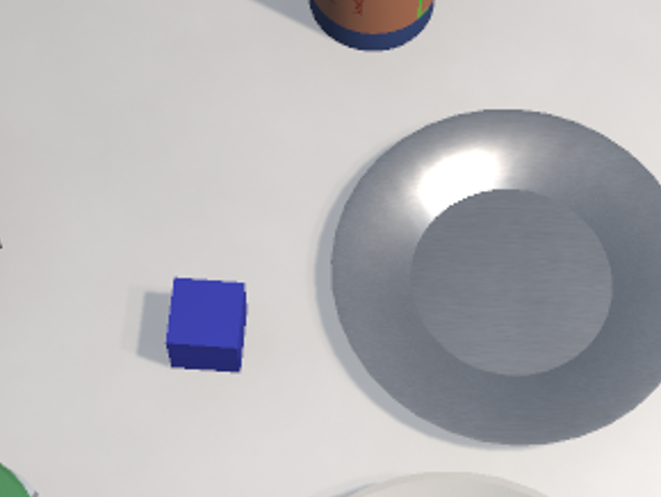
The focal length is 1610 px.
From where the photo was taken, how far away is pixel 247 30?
2.397 ft

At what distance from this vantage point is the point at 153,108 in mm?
714

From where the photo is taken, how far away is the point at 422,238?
2.246 ft

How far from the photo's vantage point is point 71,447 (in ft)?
2.13

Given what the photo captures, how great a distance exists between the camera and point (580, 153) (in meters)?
0.69

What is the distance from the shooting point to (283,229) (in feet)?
2.27

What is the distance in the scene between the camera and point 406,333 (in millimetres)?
661
